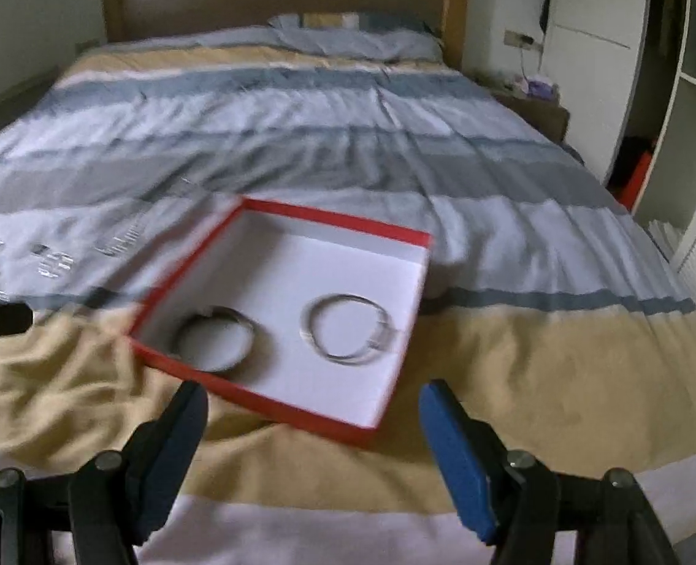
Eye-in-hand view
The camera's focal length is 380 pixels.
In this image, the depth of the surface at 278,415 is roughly 240 mm.
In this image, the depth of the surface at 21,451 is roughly 180 mm.
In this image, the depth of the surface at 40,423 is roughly 206 mm.
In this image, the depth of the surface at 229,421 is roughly 242 mm.
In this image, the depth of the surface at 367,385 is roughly 279 mm.
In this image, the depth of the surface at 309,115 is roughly 717 mm.
